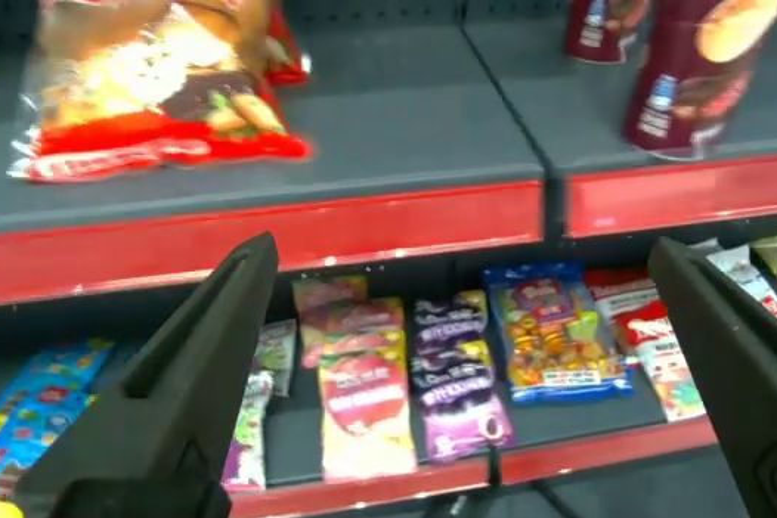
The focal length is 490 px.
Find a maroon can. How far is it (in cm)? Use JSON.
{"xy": [708, 31], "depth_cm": 26.5}
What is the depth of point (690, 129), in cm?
30.2
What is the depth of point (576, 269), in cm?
78.1
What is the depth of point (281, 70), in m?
0.41
